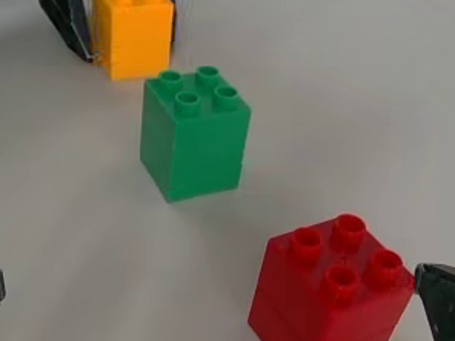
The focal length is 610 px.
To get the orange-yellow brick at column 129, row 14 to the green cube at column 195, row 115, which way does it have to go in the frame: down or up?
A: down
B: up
A

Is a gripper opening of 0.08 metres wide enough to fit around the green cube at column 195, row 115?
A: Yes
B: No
A

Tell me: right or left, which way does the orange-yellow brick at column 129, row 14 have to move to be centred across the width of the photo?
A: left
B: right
B

